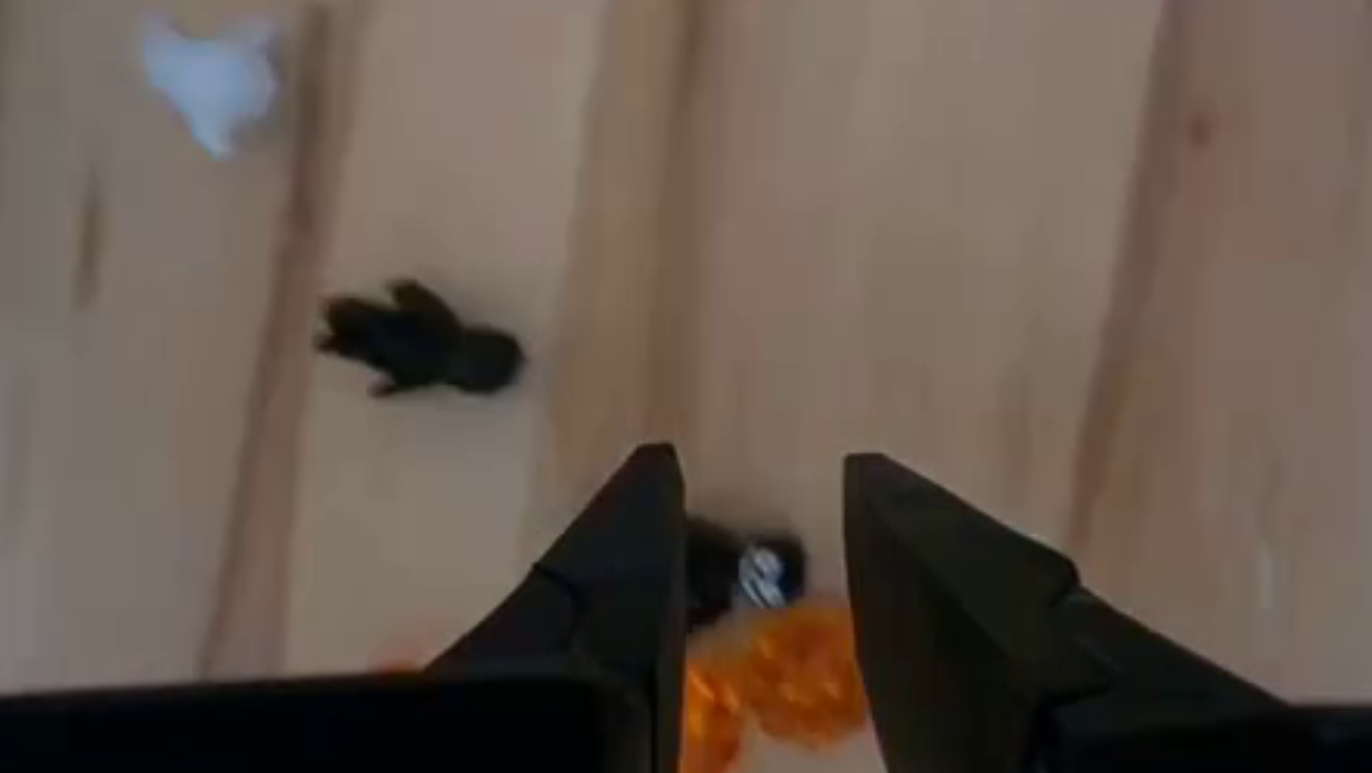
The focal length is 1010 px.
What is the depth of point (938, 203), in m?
0.17
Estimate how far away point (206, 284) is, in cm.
18.3
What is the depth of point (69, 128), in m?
0.18
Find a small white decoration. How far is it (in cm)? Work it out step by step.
Location: (212, 76)
Edges: (156, 86), (277, 86)
Span in the image = 277 - 156 = 121 px
True span ≈ 2.2 cm
Depth = focal length * true span / span in the image = 1010 * 2.2 / 121 = 18.4 cm
